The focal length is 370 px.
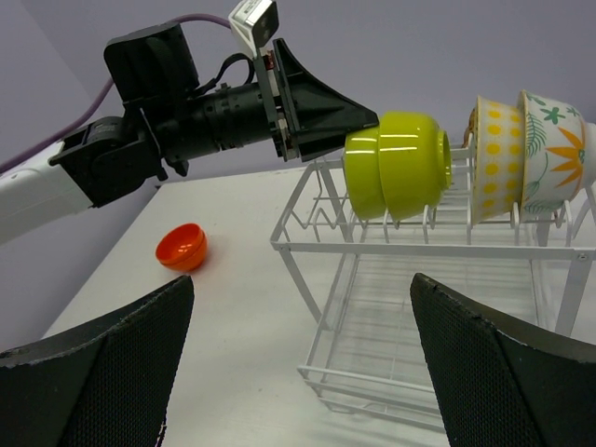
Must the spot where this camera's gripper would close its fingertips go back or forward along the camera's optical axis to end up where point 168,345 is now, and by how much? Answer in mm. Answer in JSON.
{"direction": "back", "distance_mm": 29}

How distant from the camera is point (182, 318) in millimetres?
135

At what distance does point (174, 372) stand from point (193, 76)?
28.0 centimetres

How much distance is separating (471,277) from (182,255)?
1.842 ft

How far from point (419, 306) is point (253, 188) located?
2.832 ft

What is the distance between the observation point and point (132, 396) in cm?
9.6

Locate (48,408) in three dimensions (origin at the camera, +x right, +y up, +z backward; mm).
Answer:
(-46, -32, -65)

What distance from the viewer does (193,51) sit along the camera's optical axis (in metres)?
0.838

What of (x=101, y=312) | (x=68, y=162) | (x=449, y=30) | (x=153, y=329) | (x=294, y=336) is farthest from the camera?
(x=101, y=312)

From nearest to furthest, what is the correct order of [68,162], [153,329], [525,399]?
1. [525,399]
2. [153,329]
3. [68,162]

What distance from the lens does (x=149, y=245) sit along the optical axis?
3.095ft

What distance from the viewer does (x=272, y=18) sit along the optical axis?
36.8 cm

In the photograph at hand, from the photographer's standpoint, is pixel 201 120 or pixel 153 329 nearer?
pixel 153 329

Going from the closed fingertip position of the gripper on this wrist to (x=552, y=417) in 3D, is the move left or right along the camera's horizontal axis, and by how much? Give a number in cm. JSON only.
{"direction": "right", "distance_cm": 4.6}

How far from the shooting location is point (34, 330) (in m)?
0.846

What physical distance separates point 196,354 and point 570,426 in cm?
65.7

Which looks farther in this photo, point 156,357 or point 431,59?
point 431,59

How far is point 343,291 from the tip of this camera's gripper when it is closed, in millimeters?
502

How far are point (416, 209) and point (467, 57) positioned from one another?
523 millimetres

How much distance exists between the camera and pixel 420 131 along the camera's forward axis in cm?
32.1

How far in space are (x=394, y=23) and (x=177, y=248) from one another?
64.7 cm

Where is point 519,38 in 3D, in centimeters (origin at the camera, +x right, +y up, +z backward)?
(38.9, 34.8, -66.0)

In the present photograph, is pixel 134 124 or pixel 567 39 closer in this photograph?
pixel 134 124

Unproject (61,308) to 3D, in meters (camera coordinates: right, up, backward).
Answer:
(-0.609, -0.198, -0.905)

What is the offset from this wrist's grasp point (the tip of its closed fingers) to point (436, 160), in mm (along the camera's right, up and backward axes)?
(116, 78, -172)

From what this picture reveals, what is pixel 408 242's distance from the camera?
667mm

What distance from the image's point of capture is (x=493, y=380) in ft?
0.278
